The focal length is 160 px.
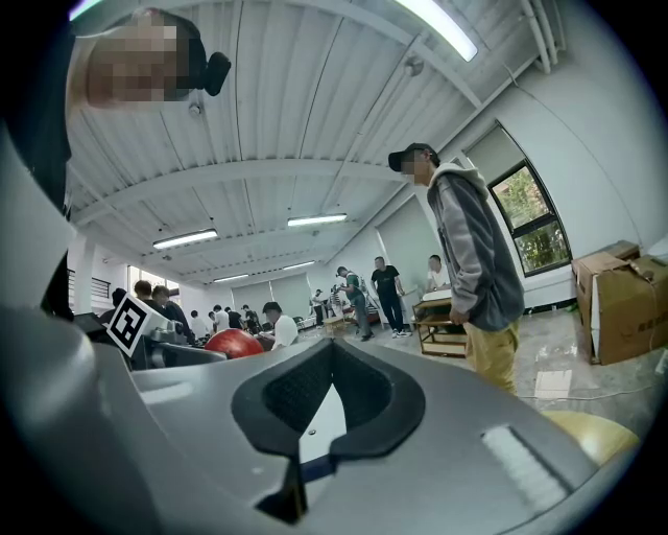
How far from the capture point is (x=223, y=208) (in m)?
2.169

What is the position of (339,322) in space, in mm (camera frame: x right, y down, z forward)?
(138, 1785, 4444)

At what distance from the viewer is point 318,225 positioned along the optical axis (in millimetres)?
3560

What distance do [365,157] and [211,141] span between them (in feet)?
6.435

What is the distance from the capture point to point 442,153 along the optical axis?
197.2cm

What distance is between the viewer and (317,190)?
252.0 cm

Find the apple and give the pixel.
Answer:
(236,342)

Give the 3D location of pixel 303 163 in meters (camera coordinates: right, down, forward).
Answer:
(-0.403, -1.238, 1.807)

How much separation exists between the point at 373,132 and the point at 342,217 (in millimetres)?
1555

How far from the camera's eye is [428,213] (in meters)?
2.529

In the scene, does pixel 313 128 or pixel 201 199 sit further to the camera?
pixel 201 199

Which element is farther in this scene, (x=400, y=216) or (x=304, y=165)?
(x=400, y=216)

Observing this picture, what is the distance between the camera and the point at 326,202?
2581 millimetres

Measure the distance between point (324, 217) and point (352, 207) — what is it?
3.029 ft

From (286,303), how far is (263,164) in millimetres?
3614

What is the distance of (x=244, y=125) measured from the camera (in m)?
1.141

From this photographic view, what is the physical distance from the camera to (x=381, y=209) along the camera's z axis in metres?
3.537

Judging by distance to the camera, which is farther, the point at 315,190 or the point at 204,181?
the point at 315,190
